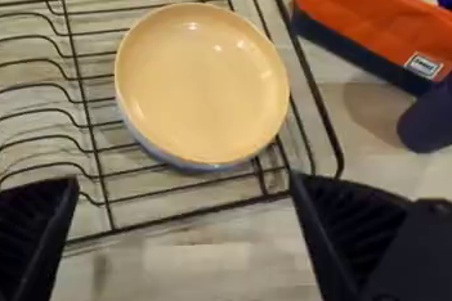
Q1. Any idea how far the orange pouch at (395, 34) is from the peach plate at (201, 77) (centimetres)? Just the number.
A1. 22.7

Q2. Tell me if the peach plate is wider than 30 cm.
A2. No.

Q3. How far back from the lens is the peach plate (centimetres)? Just the number.
A3. 48.5

Q4. What's the depth to the orange pouch (centimetres)? Just the number.
A4. 52.2

